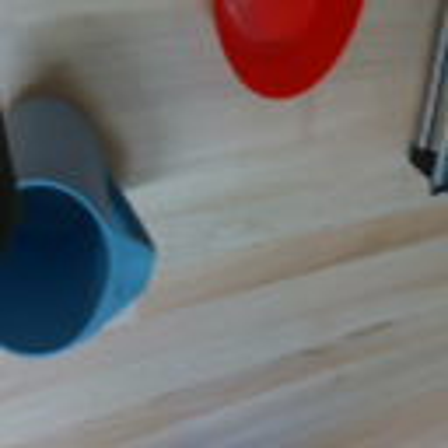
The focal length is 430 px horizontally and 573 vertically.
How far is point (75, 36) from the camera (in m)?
0.323
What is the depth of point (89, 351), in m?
0.416
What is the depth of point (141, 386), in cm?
44.8
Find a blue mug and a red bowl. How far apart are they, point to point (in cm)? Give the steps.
Blue mug: at (78, 253), depth ≈ 33.4 cm
Red bowl: at (278, 50), depth ≈ 36.2 cm
Gap across the image ≈ 20.1 cm
Depth gap = 36.2 - 33.4 = 2.8 cm
Straight-line distance = √(gap across the image² + depth gap²) = √(20.1² + 2.8²) = 20.3 cm
